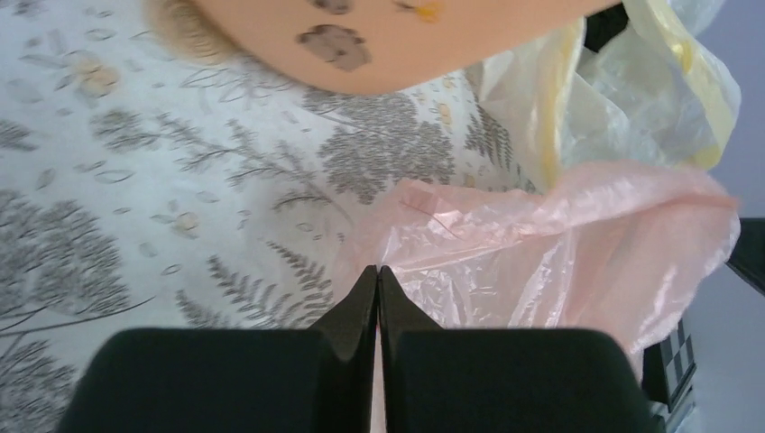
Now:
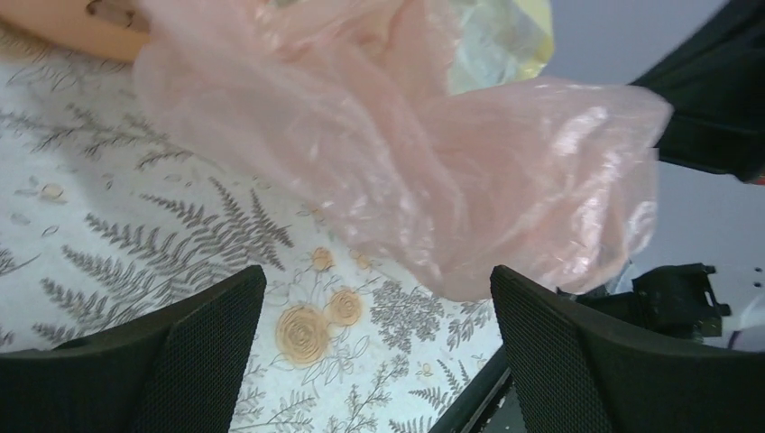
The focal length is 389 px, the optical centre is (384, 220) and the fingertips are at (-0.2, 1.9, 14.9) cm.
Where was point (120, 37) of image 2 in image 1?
[314, 66]
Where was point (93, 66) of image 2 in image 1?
[266, 78]
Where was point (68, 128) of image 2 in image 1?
[223, 148]
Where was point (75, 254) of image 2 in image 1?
[187, 303]
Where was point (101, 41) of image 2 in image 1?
[292, 63]
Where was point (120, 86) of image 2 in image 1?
[285, 107]
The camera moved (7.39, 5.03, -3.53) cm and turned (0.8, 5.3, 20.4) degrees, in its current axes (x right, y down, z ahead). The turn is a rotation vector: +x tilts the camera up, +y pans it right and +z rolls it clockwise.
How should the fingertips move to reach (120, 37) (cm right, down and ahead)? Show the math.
Same point in image 1: (314, 66)
Lens distortion: small
With the camera's turn undone = (314, 66) rotated by (-0.8, -5.3, -20.4) degrees = (227, 109)
Disparity in x = 227 − 120 = 107 px
Pixels from centre = 227 − 384 = -157 px
Depth = (focal length × move right − pixels from centre × move ahead) ÷ disparity = (389 × 7.39 − (-157) × (-3.53)) ÷ 107 = (2874.71 − 554.21) ÷ 107 = 2320.5 ÷ 107 = 21.7 cm
Right of the camera ≈ -14.9 cm
Down from the camera ≈ -10.4 cm
From the fingertips = (right, down, depth) − fingertips = (-14.9, -10.4, 21.7) − (-0.2, 1.9, 14.9) = (-14.7, -12.3, 6.8) cm
Between the fingers? no
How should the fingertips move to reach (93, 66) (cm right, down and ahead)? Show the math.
Same point in image 1: (266, 78)
Lens distortion: small
With the camera's turn undone = (266, 78) rotated by (-0.8, -5.3, -20.4) degrees = (183, 137)
Disparity in x = 183 − 93 = 90 px
Pixels from centre = 183 − 384 = -201 px
Depth = (focal length × move right − pixels from centre × move ahead) ÷ disparity = (389 × 7.39 − (-201) × (-3.53)) ÷ 90 = (2874.71 − 709.53) ÷ 90 = 2165.18 ÷ 90 = 24.1 cm
Right of the camera ≈ -18.3 cm
Down from the camera ≈ -9.7 cm
From the fingertips = (right, down, depth) − fingertips = (-18.3, -9.7, 24.1) − (-0.2, 1.9, 14.9) = (-18.1, -11.6, 9.2) cm
Between the fingers? no
